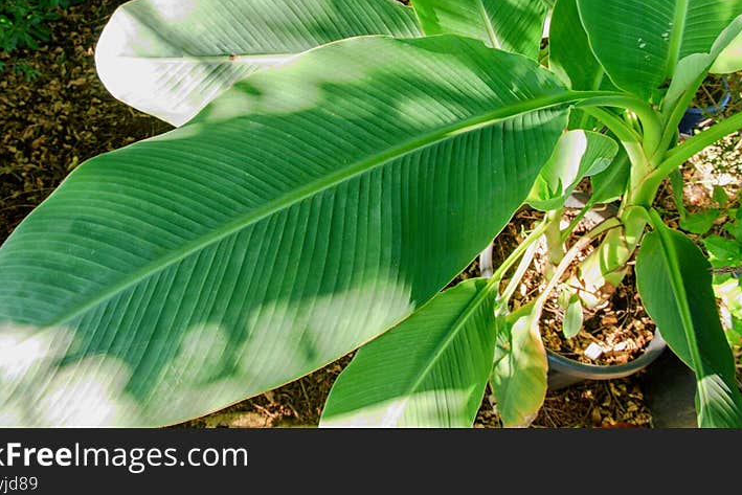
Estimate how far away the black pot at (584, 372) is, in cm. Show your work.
Edges: (548, 371), (664, 351)
True span ~ 22.1 cm
Apparent span = sqrt((664 - 548)**2 + (371 - 351)**2) = 118 px
Focal length ~ 650 px
Distance from the camera = focal length * true span / apparent span = 650 * 22.1 / 118 = 121.7 cm
